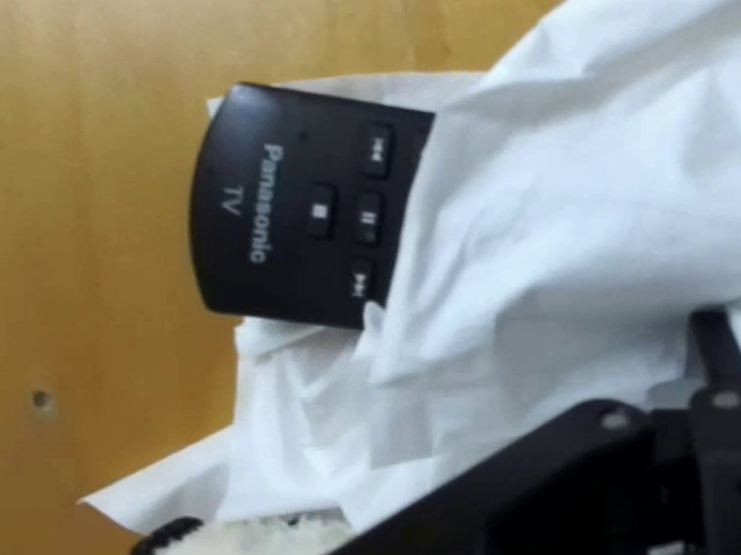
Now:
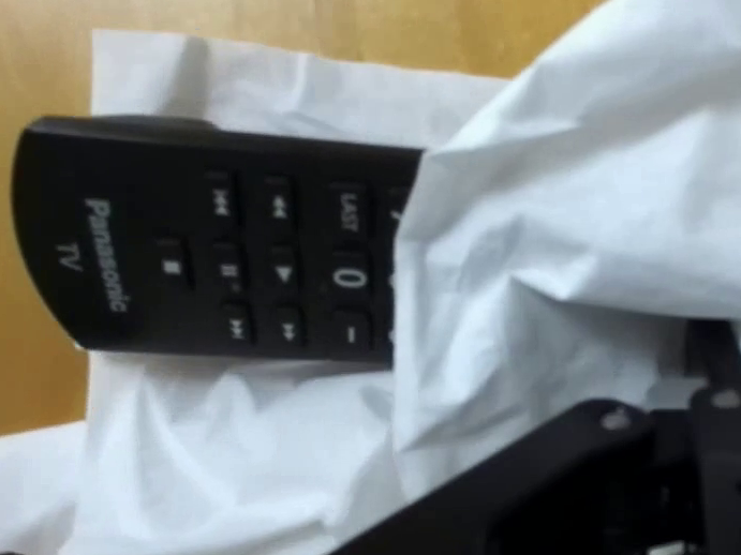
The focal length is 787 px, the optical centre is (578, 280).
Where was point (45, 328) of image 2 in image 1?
[183, 321]
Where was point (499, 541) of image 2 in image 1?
on the gripper
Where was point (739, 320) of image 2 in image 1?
moved
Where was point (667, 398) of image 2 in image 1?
moved
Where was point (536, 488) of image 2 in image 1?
on the gripper
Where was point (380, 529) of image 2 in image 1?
on the gripper
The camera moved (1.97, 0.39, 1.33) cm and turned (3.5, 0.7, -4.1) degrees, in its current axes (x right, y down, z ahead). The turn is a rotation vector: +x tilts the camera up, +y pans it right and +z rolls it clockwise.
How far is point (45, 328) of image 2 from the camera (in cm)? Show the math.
Match in image 1: (183, 321)
Lens distortion: small
Without the rotation = (183, 321) rotated by (-3.5, -0.7, 4.1) degrees = (166, 341)
Disparity in x = 166 - 45 = 121 px
Pixels from centre = 166 - 578 = -412 px
Depth = (focal length * move right - pixels from centre * move ahead) / disparity = (787 * 1.97 - (-412) * 1.33) / 121 = (1550.39 - (-547.96)) / 121 = 2098.35 / 121 = 17.3 cm
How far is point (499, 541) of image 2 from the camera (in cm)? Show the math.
Match in image 1: it moves with the camera, so can't triangulate
Depth by eye ~ 9.5 cm
